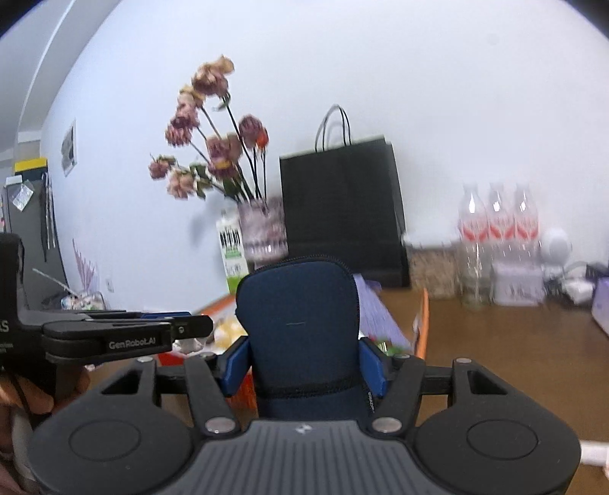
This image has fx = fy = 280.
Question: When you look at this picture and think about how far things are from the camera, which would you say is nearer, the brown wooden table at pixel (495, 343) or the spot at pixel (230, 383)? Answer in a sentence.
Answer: Between the spot at pixel (230, 383) and the brown wooden table at pixel (495, 343), the nearer to the camera turns out to be the spot at pixel (230, 383).

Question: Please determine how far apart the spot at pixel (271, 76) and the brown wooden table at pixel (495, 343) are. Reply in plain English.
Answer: Straight-line distance, the spot at pixel (271, 76) to the brown wooden table at pixel (495, 343): 808 mm.

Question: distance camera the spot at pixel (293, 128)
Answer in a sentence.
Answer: The distance between the lens and the spot at pixel (293, 128) is 668 mm.

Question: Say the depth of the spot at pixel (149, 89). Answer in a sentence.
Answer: The camera is separated from the spot at pixel (149, 89) by 877 mm.

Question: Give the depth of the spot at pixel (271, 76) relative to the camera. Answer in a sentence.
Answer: The spot at pixel (271, 76) has a depth from the camera of 643 mm.

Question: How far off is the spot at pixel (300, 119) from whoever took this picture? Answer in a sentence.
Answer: The range from the camera to the spot at pixel (300, 119) is 652 mm.

